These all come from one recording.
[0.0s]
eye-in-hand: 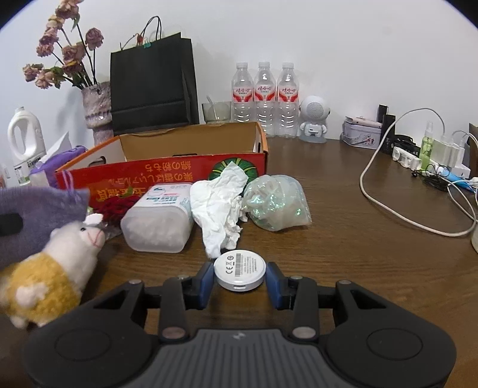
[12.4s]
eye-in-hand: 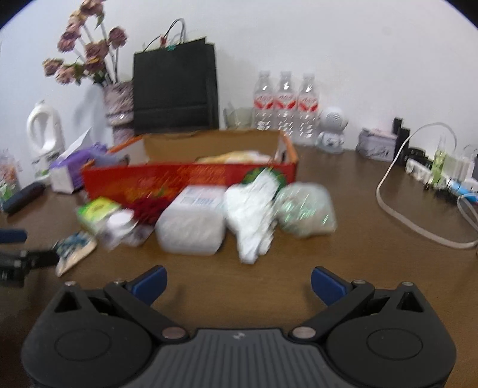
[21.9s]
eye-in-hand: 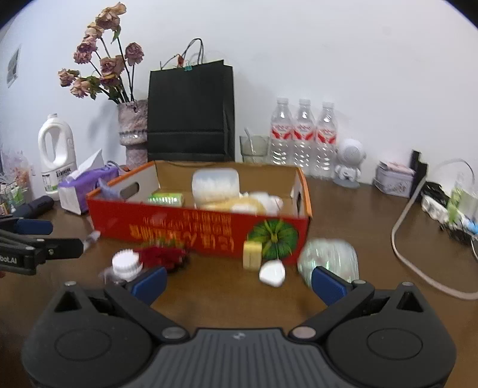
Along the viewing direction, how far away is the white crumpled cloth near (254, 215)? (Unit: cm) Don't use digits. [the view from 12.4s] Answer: twenty-two centimetres
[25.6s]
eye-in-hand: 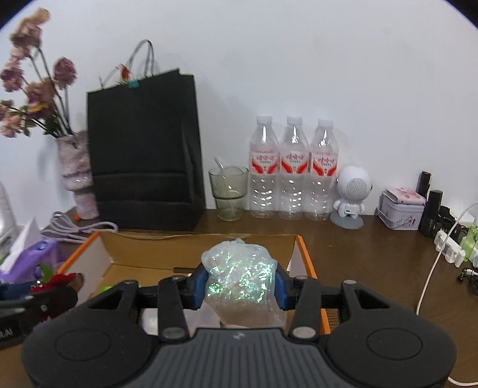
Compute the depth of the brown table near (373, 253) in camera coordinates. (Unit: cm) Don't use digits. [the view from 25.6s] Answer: thirty-seven centimetres
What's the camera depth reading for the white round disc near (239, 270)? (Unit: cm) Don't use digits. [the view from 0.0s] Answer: sixteen centimetres
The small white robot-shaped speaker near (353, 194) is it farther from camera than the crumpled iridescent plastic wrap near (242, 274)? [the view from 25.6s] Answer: yes
